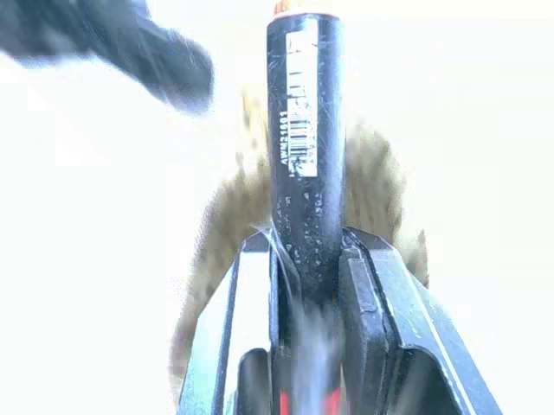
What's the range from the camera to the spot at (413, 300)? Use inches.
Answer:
2.5in.
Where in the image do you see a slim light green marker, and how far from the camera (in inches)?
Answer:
No slim light green marker in view, so I can't say.
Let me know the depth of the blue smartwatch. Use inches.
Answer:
I don't see a blue smartwatch.
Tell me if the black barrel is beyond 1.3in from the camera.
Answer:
Yes.
